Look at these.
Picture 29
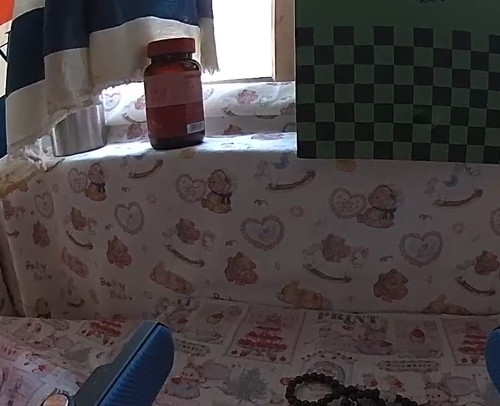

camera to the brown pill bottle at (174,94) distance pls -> 32 cm
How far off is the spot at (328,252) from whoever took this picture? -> 30 cm
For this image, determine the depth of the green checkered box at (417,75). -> 22 cm
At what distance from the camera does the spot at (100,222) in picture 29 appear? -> 36 cm
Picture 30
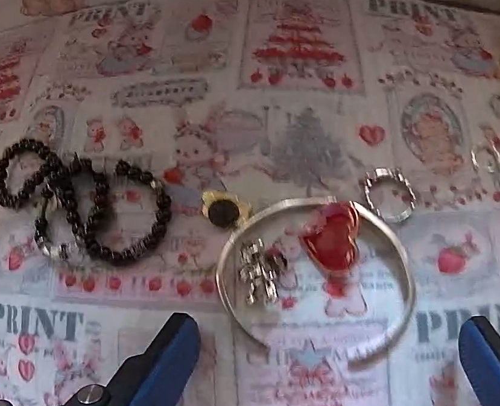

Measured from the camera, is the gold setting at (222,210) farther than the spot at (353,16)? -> no
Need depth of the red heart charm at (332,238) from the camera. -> 13 cm
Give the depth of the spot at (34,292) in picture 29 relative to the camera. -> 40 cm
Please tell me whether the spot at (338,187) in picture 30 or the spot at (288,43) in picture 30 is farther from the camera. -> the spot at (288,43) in picture 30
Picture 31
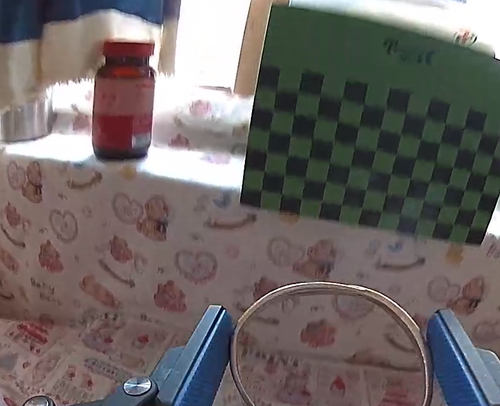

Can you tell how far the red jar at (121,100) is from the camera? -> 29 cm
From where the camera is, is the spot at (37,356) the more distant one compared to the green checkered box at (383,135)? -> yes
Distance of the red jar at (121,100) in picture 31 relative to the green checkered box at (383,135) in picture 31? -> 21 cm
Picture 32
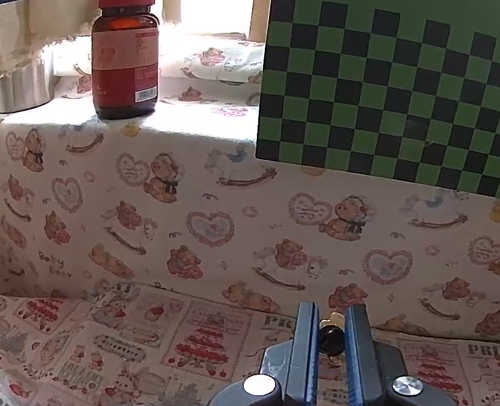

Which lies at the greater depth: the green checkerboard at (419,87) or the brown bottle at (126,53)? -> the brown bottle
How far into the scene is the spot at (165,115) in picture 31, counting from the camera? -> 38 cm
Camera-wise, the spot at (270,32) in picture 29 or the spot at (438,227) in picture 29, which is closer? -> the spot at (438,227) in picture 29
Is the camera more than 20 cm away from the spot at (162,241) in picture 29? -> yes
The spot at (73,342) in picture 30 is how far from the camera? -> 12 cm
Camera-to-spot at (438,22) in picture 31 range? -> 21 cm
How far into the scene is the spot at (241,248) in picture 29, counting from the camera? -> 32 cm
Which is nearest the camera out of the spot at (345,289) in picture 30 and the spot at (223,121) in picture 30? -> the spot at (345,289) in picture 30
